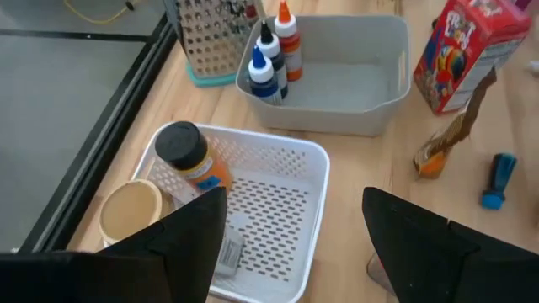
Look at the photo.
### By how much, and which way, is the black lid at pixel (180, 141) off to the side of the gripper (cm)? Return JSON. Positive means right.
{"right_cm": -9.7}

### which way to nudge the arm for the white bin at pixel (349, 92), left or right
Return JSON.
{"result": "right"}

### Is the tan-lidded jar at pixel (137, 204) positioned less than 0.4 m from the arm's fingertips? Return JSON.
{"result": true}

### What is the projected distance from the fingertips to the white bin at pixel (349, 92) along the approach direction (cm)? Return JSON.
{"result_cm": 30.2}

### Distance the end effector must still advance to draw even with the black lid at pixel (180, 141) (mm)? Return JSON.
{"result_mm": 149}

